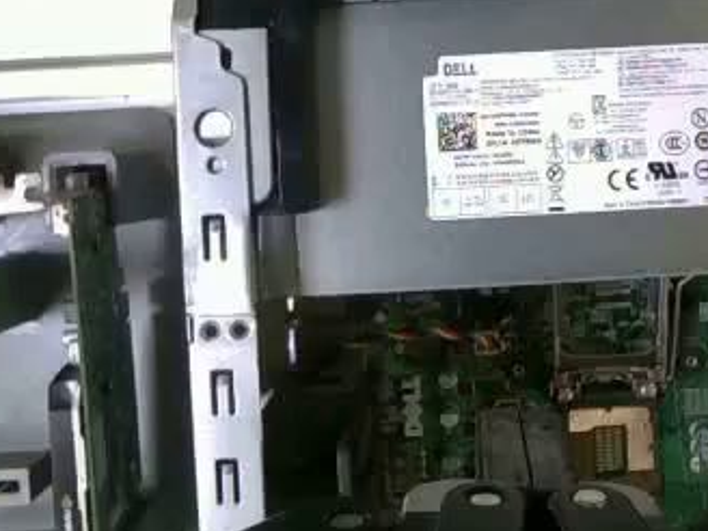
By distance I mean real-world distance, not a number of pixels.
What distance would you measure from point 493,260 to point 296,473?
0.254 feet

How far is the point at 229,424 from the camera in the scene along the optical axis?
0.219 m

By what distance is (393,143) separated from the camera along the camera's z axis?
22.1 cm

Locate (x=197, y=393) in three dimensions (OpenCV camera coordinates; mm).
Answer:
(-37, 31, 218)

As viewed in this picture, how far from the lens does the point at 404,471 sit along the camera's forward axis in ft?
1.219

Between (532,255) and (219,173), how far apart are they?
8.2 cm

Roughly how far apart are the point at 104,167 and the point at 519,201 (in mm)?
192

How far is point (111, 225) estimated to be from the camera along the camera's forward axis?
0.351 meters

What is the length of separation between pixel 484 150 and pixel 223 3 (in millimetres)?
75

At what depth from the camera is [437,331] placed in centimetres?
36.8

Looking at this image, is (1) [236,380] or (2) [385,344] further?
(2) [385,344]

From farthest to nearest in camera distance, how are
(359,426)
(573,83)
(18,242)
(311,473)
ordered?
(18,242) > (359,426) > (311,473) > (573,83)

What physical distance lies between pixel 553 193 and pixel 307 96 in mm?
68

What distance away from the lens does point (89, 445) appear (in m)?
0.323

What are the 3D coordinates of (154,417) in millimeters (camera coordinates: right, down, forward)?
(-87, 66, 400)

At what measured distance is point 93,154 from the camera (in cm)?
34.9

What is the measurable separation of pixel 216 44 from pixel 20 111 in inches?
8.55

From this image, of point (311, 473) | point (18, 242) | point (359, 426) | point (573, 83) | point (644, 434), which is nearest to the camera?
point (573, 83)

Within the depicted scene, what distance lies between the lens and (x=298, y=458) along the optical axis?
0.785 ft

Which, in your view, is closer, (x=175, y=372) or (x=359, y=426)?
(x=359, y=426)

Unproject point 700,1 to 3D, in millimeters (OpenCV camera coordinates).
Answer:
(90, -68, 208)

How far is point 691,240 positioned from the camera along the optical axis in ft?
0.707

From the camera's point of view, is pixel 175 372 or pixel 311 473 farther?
pixel 175 372
